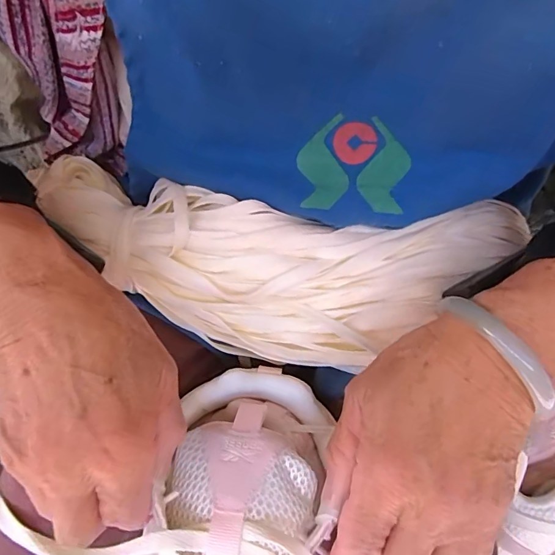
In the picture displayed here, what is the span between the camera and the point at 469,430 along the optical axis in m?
0.174

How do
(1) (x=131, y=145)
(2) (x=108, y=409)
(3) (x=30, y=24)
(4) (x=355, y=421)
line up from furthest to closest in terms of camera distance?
(1) (x=131, y=145)
(3) (x=30, y=24)
(4) (x=355, y=421)
(2) (x=108, y=409)

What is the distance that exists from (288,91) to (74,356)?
0.533ft

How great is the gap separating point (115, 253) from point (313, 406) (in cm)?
15.4

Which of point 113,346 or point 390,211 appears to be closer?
point 113,346

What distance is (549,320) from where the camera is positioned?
0.594ft

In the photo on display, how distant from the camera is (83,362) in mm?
170

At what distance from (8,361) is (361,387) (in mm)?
151

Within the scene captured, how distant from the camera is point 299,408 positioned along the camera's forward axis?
0.859ft

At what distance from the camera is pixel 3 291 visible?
17.0 centimetres

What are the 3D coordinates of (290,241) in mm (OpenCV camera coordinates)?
(7, -22, 251)

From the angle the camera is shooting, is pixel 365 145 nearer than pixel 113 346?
No

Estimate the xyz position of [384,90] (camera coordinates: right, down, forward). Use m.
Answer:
(0.054, -0.094, 0.213)

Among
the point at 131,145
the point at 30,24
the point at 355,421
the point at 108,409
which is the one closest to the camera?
the point at 108,409

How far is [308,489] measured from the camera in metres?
0.217

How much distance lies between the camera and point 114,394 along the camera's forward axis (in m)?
0.171

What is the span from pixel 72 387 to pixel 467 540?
0.171 metres

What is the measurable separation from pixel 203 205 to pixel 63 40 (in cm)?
10.8

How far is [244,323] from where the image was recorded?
0.266 m

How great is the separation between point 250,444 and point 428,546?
0.093m

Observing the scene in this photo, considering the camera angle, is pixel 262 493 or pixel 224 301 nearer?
pixel 262 493

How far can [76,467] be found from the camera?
0.536 feet

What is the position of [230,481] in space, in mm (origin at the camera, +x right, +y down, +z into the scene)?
(-23, 101, 210)
